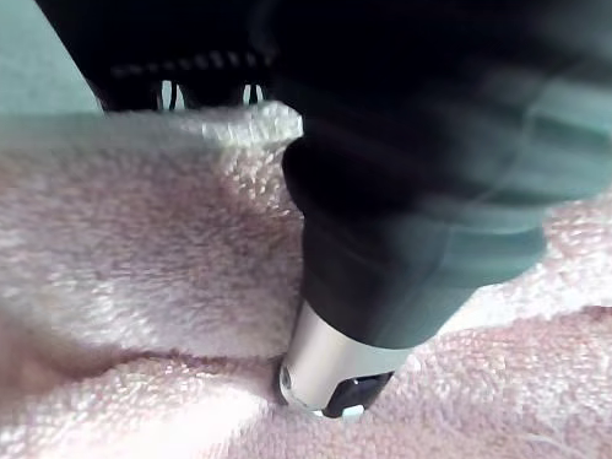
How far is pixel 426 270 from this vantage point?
0.070m

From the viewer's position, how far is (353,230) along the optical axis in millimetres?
70

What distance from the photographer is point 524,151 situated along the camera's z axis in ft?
0.183

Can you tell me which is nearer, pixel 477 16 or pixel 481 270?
pixel 477 16

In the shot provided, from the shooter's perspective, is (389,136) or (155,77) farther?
(155,77)

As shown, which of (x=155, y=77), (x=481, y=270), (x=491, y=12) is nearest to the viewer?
(x=491, y=12)

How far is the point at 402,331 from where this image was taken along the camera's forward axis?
0.080 m

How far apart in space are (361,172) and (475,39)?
0.079ft

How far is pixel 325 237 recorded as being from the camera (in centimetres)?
7.7

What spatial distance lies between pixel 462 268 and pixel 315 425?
62 mm

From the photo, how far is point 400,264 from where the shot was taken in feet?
0.229

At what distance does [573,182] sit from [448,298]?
0.031 m

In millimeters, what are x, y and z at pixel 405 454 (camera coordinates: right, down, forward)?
(27, 60, 96)

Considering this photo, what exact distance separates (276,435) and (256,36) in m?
0.096

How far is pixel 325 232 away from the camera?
76 mm

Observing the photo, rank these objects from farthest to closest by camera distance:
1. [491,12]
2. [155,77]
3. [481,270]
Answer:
[155,77], [481,270], [491,12]

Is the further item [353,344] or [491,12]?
[353,344]

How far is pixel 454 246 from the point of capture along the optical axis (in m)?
0.068

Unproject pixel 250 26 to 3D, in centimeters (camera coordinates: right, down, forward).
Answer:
(-1.0, -3.5, 6.6)

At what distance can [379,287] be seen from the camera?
76 mm

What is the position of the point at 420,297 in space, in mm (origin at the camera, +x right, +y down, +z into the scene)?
(24, 14, 77)
